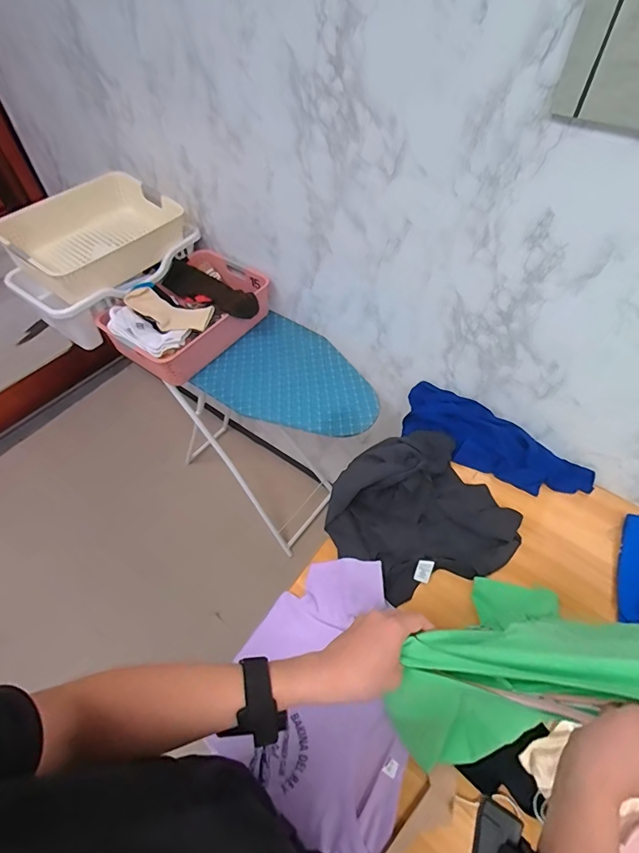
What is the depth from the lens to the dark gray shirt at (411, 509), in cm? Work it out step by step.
Opposite edges: (370, 448), (487, 576)
Physical size across the view ≈ 31.8 cm
Apparent size = √((487 − 370)² + (576 − 448)²) = 173 px
Focal length ≈ 430 px
Depth = focal length × physical size / apparent size = 430 × 31.8 / 173 = 79.0 cm
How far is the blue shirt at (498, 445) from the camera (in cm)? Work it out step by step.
Opposite edges: (408, 399), (592, 491)
Physical size across the view ≈ 42.0 cm
Apparent size = √((592 − 408)² + (491 − 399)²) = 206 px
Depth = focal length × physical size / apparent size = 430 × 42.0 / 206 = 87.7 cm
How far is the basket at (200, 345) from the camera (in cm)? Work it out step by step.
Opposite edges: (135, 364), (253, 268)
Physical size across the view ≈ 36.3 cm
Apparent size = √((253 − 135)² + (364 − 268)²) = 152 px
Depth = focal length × physical size / apparent size = 430 × 36.3 / 152 = 102.7 cm
